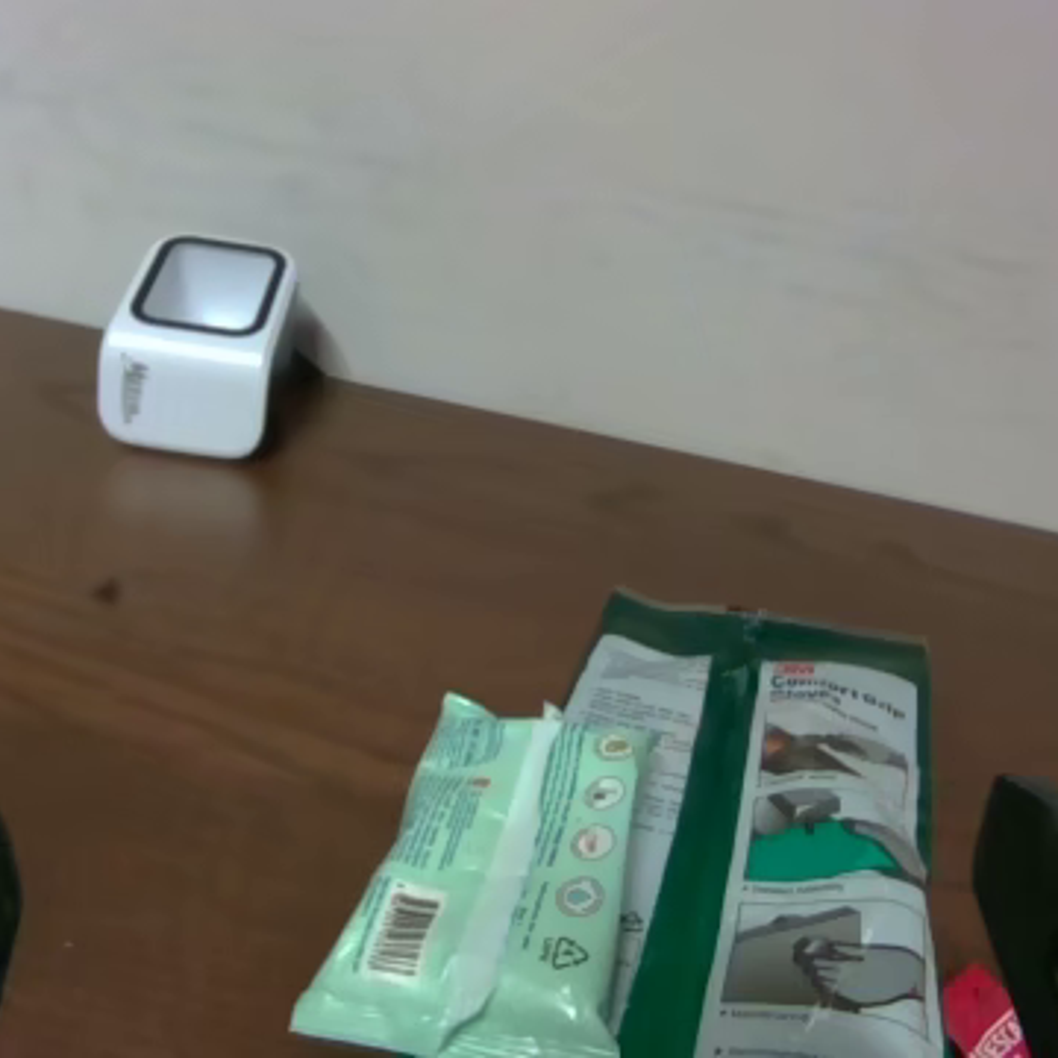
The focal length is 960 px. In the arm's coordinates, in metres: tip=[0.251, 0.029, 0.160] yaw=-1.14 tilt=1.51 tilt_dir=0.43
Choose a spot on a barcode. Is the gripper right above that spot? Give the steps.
Barcode: pixel (409, 915)
Spot straight below the gripper: below the picture
Offset right in the picture ≈ -0.001 m
Offset up in the picture ≈ 0.114 m
Picture right, in the arm's axes = (cos(yaw), sin(yaw)) = (cos(-1.14), sin(-1.14)) = (0.418, -0.909)
Picture up, in the arm's axes = (-sin(yaw), cos(yaw)) = (0.909, 0.418)
Move = offset right × picture right + offset up × picture up = -0.001 × (0.418, -0.909) + 0.114 × (0.909, 0.418) = (0.103, 0.049) m
Goal = tip + move = (0.251, 0.029) + (0.103, 0.049) = (0.354, 0.078) m
Length of the move = √(0.103² + 0.049²) = 0.114 m
Lined up (within 0.02 m)? 0.114 ≥ 0.02, so no
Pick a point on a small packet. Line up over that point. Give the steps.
Small packet: pixel (468, 971)
Spot straight below the gripper: below the picture
Offset right in the picture ≈ 0.016 m
Offset up in the picture ≈ 0.095 m
Picture right, in the arm's axes = (cos(yaw), sin(yaw)) = (cos(-1.14), sin(-1.14)) = (0.418, -0.909)
Picture up, in the arm's axes = (-sin(yaw), cos(yaw)) = (0.909, 0.418)
Move = offset right × picture right + offset up × picture up = 0.016 × (0.418, -0.909) + 0.095 × (0.909, 0.418) = (0.093, 0.025) m
Goal = tip + move = (0.251, 0.029) + (0.093, 0.025) = (0.344, 0.054) m
Length of the move = √(0.093² + 0.025²) = 0.096 m
Lined up before moving (within 0.02 m)? 0.096 ≥ 0.02, so no
